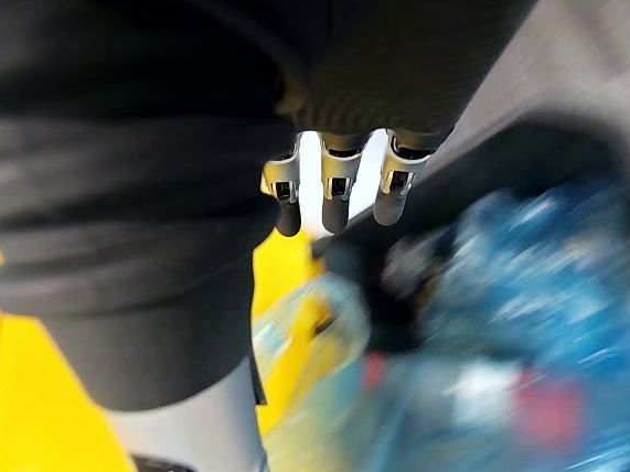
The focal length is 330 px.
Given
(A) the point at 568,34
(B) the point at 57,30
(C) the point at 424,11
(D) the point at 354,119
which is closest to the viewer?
(B) the point at 57,30

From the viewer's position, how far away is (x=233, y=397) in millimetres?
65

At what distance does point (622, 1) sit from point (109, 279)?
80.3 centimetres

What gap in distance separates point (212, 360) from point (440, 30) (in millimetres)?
72

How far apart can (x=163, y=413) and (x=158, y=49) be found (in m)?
0.06

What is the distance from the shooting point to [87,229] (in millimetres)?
45

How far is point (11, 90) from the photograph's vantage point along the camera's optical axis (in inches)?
1.40

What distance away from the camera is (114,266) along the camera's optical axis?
4.7cm

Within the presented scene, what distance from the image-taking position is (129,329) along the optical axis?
51 mm

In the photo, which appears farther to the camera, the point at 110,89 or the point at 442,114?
the point at 442,114

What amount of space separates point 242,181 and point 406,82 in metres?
0.04

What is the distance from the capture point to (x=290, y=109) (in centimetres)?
6.0

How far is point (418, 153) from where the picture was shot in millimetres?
127

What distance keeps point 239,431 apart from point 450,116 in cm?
9.2

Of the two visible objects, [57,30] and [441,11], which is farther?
[441,11]

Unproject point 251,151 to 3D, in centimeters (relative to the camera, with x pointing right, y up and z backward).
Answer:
(-1.0, 1.4, -5.5)

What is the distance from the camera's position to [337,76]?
6.5cm

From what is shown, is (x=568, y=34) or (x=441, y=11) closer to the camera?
(x=441, y=11)

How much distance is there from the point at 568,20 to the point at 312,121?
2.491 ft

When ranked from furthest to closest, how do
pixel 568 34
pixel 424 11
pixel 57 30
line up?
1. pixel 568 34
2. pixel 424 11
3. pixel 57 30

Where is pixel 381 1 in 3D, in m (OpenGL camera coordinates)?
(0.010, 0.035, -0.051)

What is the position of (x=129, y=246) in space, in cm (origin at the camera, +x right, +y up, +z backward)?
(-2.6, -0.2, -4.7)

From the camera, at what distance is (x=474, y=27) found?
61 millimetres
